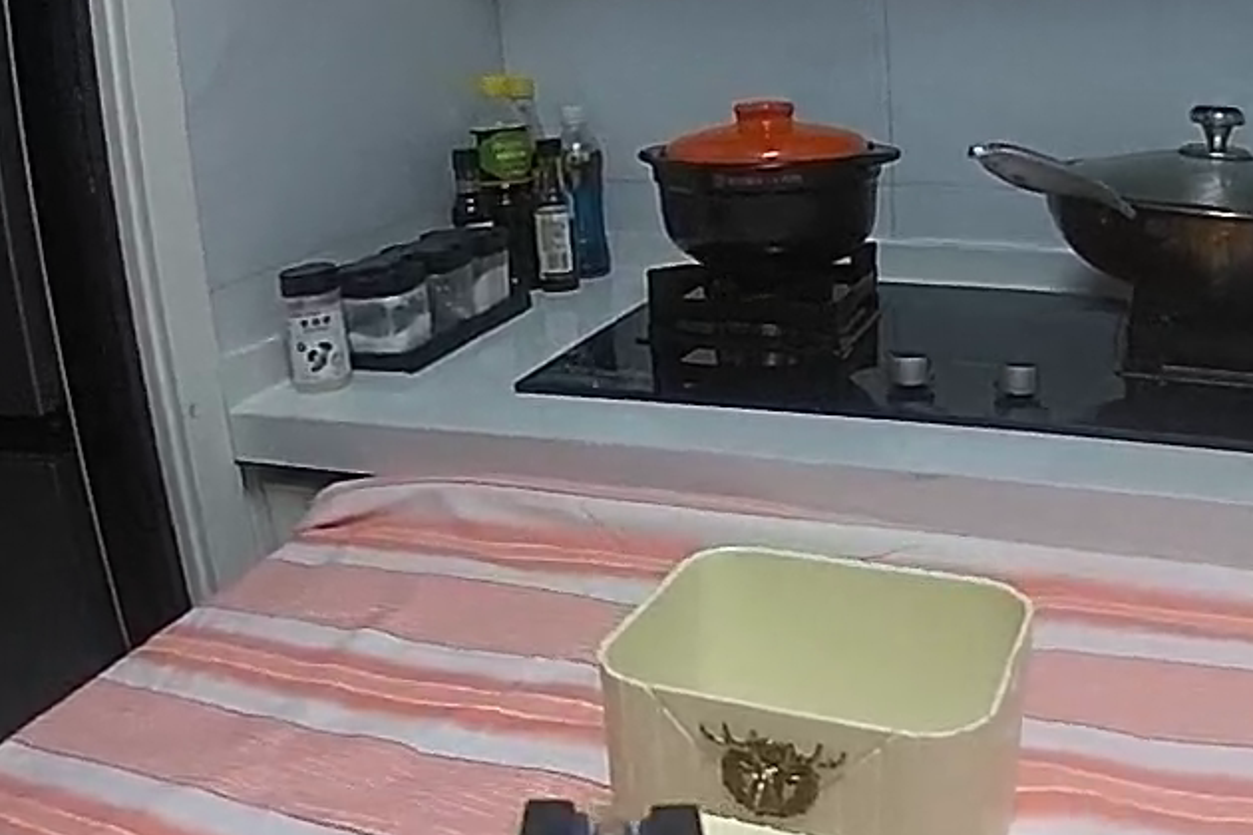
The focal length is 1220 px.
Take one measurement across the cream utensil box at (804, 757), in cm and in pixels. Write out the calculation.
True size: about 16.5 cm
Opposite edges: (607, 730), (1014, 787)
Size in the image = sqrt((1014 - 607)^2 + (787 - 730)^2) = 411 px
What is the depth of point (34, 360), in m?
1.089
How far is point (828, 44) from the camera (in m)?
1.293
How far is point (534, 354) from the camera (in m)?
1.144
